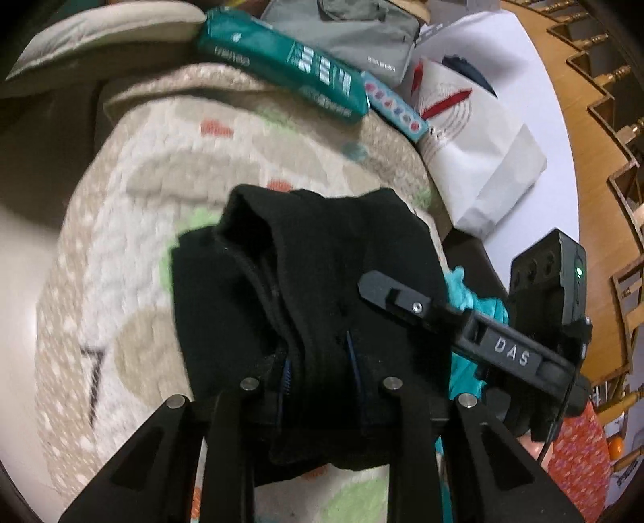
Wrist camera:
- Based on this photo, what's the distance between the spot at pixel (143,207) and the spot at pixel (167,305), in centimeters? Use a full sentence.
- As the crow flies, the spot at pixel (143,207) to the spot at pixel (167,305) is 9.1 centimeters.
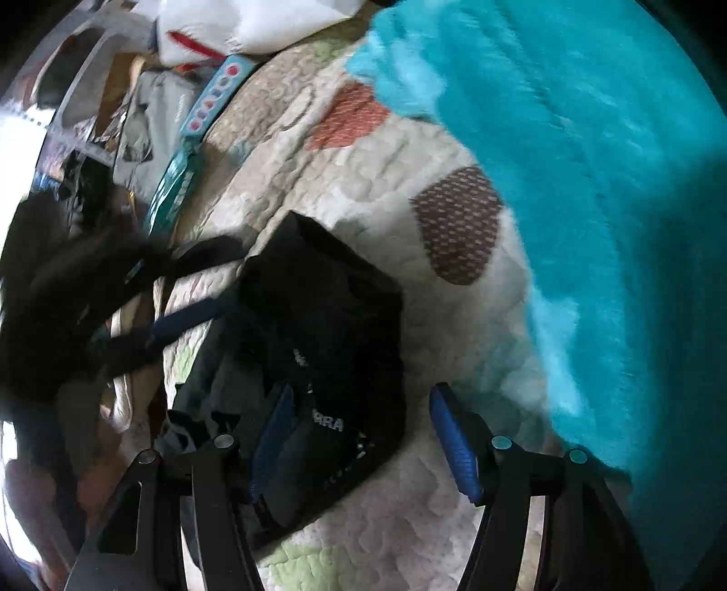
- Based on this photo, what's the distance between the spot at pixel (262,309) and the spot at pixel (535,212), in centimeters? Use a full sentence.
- As the crow flies, the spot at pixel (262,309) to the spot at pixel (535,212) is 15.7 centimeters.
